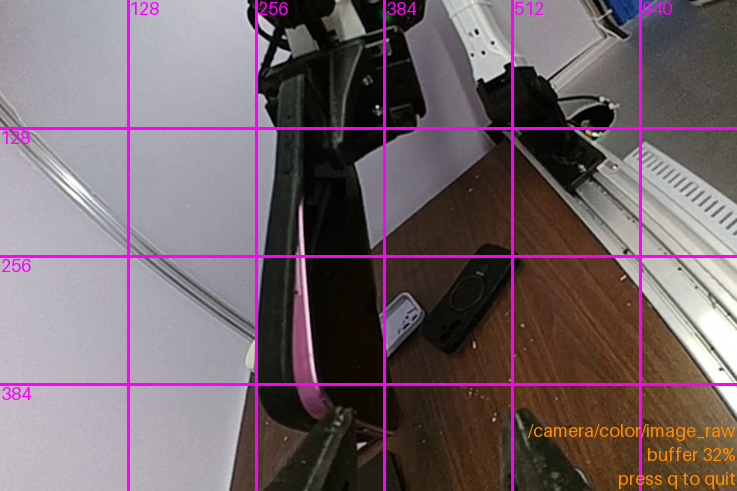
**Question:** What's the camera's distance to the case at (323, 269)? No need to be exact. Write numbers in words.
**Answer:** six inches

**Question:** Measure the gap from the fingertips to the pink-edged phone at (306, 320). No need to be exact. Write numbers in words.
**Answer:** two inches

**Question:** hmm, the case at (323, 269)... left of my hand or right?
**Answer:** left

